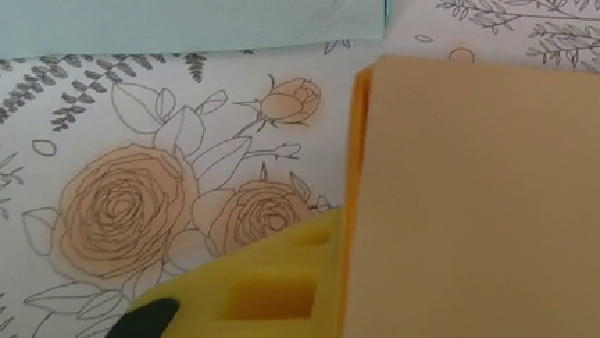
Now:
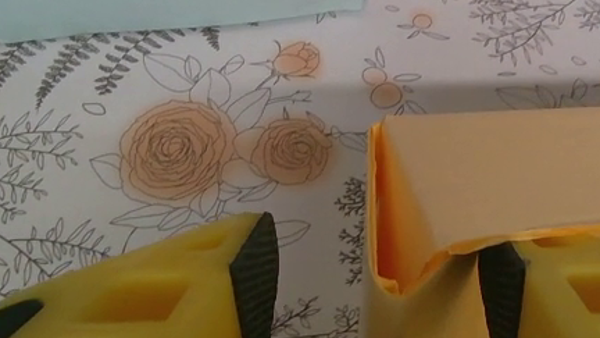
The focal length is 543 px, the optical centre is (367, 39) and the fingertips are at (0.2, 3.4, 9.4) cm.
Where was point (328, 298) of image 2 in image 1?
out of view
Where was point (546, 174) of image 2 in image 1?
out of view
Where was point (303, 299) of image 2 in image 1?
out of view
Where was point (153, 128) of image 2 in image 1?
[103, 179]
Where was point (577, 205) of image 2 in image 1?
out of view
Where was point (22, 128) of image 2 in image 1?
out of view
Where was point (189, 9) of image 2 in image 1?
[168, 31]
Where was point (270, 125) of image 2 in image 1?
[241, 187]
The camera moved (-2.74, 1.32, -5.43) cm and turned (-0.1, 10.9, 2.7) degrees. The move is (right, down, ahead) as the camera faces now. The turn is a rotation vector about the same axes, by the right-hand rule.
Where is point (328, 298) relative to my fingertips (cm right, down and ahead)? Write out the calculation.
Match in image 1: out of view, so can't triangulate
Depth by eye ≈ 16.8 cm
Right of the camera = (x − centre x) × depth / focal length = (328 − 367) × 16.8 / 543 = -1.2 cm
Down from the camera = (y − centre y) × depth / focal length = (298 − 39) × 16.8 / 543 = 8.0 cm
Offset = (right, down, depth) − fingertips = (-1.2, 8.0, 16.8) − (0.2, 3.4, 9.4) = (-1.4, 4.6, 7.4) cm
Between the fingers? no
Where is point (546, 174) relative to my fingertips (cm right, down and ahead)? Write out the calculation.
Match in image 1: out of view, so can't triangulate
Depth by eye ≈ 9.9 cm
Right of the camera = (x − centre x) × depth / focal length = (546 − 367) × 9.9 / 543 = 3.3 cm
Down from the camera = (y − centre y) × depth / focal length = (174 − 39) × 9.9 / 543 = 2.5 cm
Offset = (right, down, depth) − fingertips = (3.3, 2.5, 9.9) − (0.2, 3.4, 9.4) = (3.1, -0.9, 0.5) cm
Between the fingers? maybe
